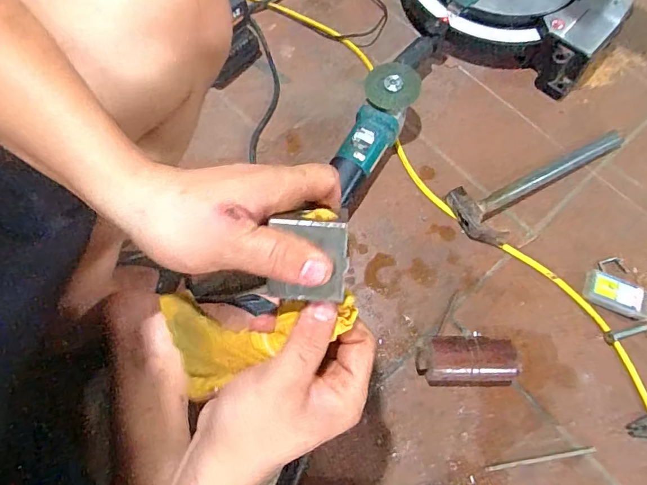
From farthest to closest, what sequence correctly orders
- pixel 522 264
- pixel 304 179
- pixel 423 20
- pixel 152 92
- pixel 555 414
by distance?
pixel 423 20 > pixel 522 264 > pixel 555 414 > pixel 152 92 > pixel 304 179

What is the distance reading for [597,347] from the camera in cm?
62.9

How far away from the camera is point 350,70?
80.7 cm

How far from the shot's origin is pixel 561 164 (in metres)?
0.712

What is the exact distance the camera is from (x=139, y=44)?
30.7cm

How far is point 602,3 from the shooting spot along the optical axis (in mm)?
777

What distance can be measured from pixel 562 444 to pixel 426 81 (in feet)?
2.041

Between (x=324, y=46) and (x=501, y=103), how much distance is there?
33.8cm

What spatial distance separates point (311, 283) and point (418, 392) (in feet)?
1.362

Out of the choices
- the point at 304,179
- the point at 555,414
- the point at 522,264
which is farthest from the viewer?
the point at 522,264

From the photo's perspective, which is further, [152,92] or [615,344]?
[615,344]

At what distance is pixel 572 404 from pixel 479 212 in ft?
0.966

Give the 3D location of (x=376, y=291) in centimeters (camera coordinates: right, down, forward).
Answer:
(7.9, 7.3, 65.8)

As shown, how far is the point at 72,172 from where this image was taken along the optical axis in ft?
0.852

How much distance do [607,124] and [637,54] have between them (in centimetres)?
17.5

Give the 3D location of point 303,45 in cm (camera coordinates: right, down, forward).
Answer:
(-3.8, -37.2, 83.1)

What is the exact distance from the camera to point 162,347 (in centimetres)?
48.1

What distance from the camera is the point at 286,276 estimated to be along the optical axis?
25.6 centimetres

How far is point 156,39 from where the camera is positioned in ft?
1.019

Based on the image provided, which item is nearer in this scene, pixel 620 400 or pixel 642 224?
pixel 620 400

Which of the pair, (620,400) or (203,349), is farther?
(620,400)

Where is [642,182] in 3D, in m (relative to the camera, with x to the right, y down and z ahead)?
(0.541, -0.102, 0.747)

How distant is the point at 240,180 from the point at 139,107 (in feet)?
0.412
